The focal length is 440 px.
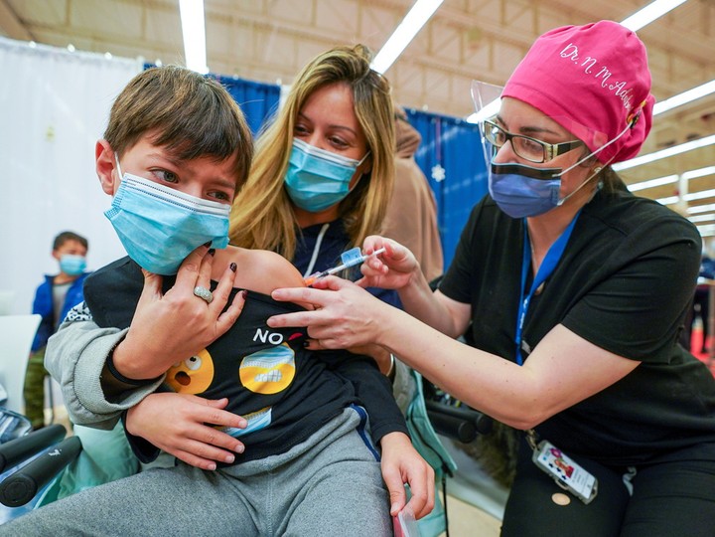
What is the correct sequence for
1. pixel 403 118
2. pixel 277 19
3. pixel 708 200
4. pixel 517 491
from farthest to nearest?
pixel 708 200, pixel 277 19, pixel 403 118, pixel 517 491

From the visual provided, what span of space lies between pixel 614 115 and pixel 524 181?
0.26 meters

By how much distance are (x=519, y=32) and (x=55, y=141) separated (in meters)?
7.29

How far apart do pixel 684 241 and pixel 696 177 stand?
14.5 metres

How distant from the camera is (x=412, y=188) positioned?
3051 mm

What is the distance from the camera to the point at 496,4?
7.38 meters

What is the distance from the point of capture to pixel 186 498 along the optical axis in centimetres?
87

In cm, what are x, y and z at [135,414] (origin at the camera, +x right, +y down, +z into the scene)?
(-45, 29, 90)

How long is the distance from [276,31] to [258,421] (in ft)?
27.8

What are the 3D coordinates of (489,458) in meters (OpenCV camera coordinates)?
(0.47, 0.68, 1.58)

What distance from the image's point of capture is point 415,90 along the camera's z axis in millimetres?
10141

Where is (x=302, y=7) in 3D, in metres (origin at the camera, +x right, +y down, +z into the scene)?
(-0.95, -4.48, 7.62)

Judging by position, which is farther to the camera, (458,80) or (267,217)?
(458,80)

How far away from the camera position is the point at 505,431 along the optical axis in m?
1.55

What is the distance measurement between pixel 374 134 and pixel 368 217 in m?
0.26

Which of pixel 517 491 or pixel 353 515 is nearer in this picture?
pixel 353 515

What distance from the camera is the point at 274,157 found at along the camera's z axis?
134 centimetres

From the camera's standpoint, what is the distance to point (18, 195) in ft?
11.4

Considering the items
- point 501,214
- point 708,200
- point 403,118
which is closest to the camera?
point 501,214

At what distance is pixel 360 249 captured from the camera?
132 cm

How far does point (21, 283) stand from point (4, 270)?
153 mm

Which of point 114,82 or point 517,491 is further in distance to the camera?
point 114,82

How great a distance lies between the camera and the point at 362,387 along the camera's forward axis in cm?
105
